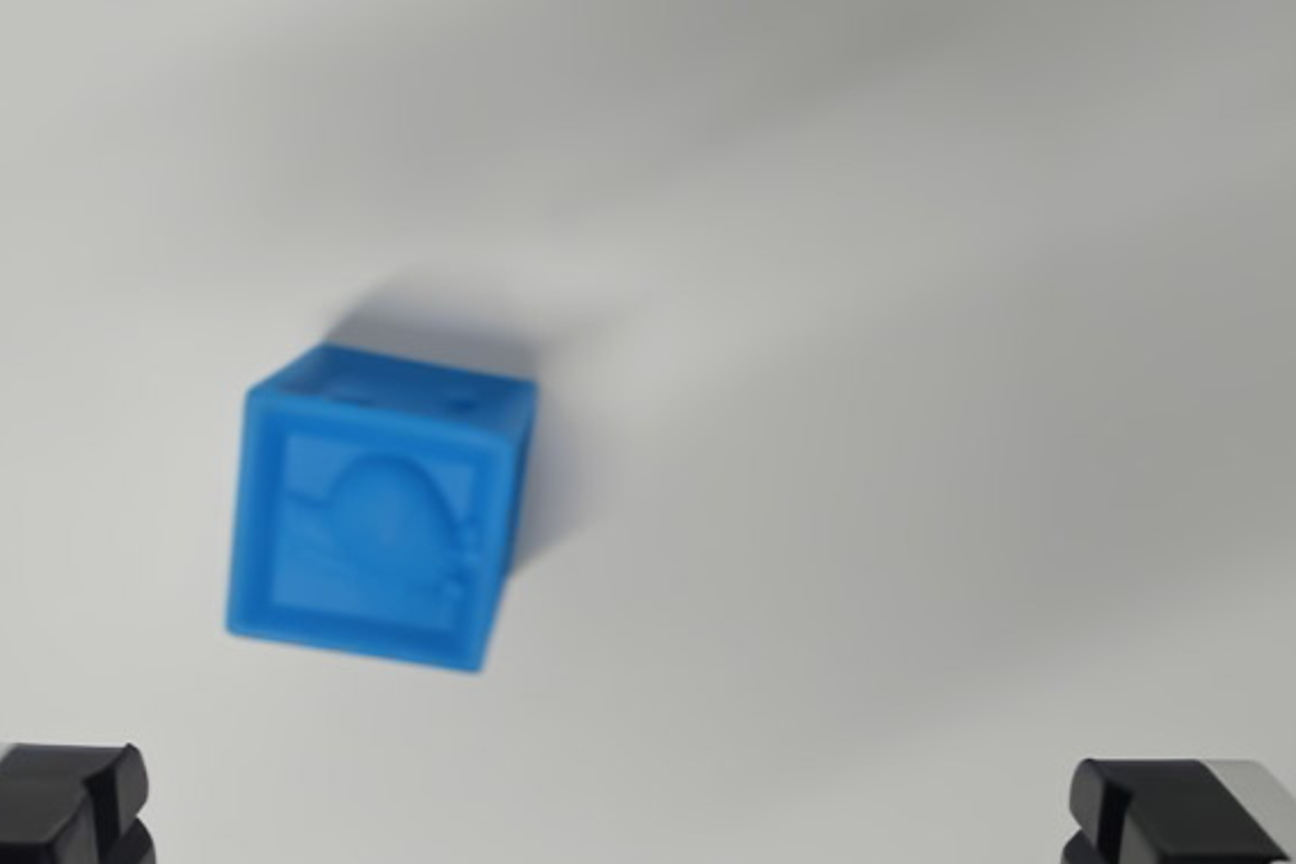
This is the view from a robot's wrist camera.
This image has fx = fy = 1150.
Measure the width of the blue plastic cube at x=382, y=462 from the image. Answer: 56 mm
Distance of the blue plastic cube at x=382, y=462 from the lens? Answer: 234 mm
